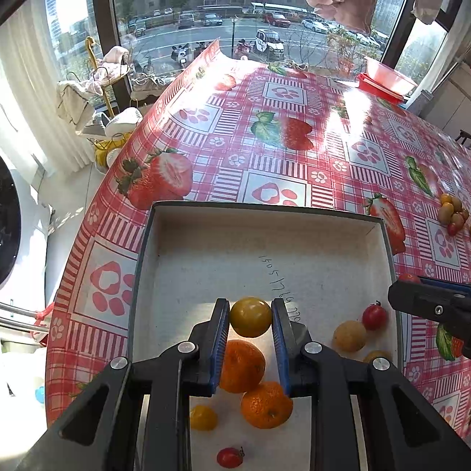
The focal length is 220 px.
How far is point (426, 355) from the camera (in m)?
0.169
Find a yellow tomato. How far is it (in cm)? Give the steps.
Location: (250, 316)
Edges: (250, 296), (250, 337)
Apparent span = 337 − 296 = 41 px
True span ≈ 2.2 cm
Depth = focal length × true span ÷ apparent span = 220 × 2.2 ÷ 41 = 11.8 cm
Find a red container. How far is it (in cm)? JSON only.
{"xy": [380, 89], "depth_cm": 91.7}
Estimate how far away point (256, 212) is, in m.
0.183
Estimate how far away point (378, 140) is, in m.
0.295
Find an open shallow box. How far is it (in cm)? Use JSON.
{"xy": [333, 259], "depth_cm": 19.8}
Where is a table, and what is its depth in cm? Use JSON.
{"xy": [284, 152], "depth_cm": 25.6}
